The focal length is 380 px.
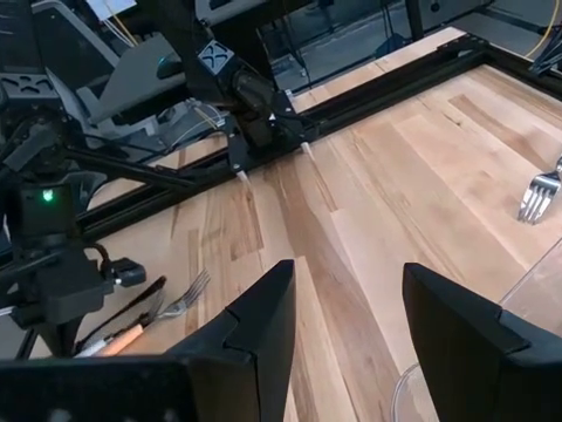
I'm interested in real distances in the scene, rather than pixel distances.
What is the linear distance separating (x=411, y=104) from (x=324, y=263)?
304 mm

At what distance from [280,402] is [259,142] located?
525mm

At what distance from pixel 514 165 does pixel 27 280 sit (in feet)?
1.673

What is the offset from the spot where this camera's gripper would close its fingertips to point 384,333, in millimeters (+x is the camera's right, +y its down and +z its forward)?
(66, 87, 210)

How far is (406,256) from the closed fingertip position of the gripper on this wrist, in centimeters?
27.9

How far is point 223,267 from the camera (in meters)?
0.466

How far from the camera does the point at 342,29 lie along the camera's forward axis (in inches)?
134.01

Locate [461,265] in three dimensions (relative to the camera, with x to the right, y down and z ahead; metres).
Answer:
(0.166, 0.050, 0.331)

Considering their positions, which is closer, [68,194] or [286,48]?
[68,194]

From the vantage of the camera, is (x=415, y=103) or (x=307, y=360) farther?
(x=415, y=103)

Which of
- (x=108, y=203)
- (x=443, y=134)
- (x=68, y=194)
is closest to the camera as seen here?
(x=68, y=194)

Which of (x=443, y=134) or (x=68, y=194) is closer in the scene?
(x=68, y=194)

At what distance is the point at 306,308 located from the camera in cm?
37.2

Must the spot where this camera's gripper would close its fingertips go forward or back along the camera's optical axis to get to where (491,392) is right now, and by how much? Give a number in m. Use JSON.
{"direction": "back", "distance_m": 0.048}

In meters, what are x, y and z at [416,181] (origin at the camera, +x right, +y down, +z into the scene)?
(0.161, -0.036, 0.435)

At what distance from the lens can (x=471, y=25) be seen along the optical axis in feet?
8.481

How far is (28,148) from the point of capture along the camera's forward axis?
36.5 centimetres

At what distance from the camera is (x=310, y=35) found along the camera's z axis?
11.516 ft

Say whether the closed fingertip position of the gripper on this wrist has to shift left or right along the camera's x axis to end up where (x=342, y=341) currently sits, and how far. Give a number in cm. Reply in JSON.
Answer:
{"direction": "right", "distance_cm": 3.2}

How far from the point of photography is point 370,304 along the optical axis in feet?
1.129

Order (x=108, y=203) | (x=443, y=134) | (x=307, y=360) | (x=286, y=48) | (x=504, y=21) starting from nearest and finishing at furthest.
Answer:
(x=307, y=360), (x=443, y=134), (x=108, y=203), (x=504, y=21), (x=286, y=48)

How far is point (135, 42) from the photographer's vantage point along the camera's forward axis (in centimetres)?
278.8

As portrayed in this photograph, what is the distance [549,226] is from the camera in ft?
1.048

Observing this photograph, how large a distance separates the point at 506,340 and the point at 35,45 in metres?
0.445

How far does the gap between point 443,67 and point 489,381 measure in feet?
2.002

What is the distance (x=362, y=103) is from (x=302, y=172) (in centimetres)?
16.0

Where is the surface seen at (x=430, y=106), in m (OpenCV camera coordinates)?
(0.219, -0.154, 0.533)
